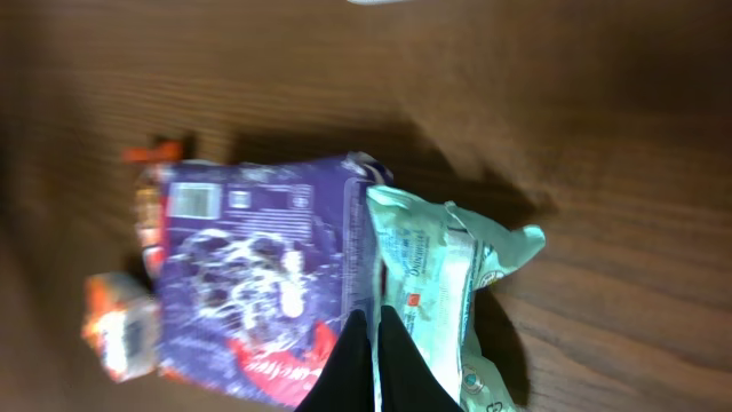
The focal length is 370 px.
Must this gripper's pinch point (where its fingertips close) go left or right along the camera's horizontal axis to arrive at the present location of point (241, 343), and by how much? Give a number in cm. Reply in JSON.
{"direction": "left", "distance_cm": 5.9}

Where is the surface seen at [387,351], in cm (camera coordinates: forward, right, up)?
(7.0, 0.5, -2.8)

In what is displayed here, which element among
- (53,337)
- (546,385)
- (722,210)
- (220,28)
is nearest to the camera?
(722,210)

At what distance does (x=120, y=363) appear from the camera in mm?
244

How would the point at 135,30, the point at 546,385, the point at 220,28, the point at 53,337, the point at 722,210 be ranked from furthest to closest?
the point at 53,337 > the point at 135,30 > the point at 220,28 > the point at 546,385 > the point at 722,210

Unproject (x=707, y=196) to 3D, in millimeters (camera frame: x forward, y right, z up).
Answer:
(157, 148, 4)

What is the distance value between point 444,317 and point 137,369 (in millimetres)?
222

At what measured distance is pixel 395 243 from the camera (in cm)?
16.2

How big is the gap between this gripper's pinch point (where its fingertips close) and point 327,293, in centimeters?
7.2

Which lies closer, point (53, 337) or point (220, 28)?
point (220, 28)

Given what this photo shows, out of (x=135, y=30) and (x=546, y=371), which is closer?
(x=546, y=371)

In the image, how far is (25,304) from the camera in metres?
0.359

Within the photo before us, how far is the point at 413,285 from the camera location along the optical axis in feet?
0.508

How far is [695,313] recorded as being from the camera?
0.520ft

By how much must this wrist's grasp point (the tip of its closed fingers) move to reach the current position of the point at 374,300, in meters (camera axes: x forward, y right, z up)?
(0.082, 0.006, -0.011)

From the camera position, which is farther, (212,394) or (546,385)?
(212,394)

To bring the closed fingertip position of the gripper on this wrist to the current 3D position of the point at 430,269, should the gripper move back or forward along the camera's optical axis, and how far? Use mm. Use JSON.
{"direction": "forward", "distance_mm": 58}

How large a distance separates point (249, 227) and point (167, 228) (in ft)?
0.182

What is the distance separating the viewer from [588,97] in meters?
0.175

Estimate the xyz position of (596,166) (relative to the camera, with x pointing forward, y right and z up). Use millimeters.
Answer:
(173, 110, 18)

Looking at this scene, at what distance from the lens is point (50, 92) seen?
1.133 ft

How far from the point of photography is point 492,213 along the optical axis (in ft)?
0.629

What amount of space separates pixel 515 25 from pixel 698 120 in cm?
9.1

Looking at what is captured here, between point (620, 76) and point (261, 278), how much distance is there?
0.630 ft

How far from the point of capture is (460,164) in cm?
19.8

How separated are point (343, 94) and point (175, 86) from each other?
0.144 meters

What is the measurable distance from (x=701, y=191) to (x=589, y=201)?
0.042 metres
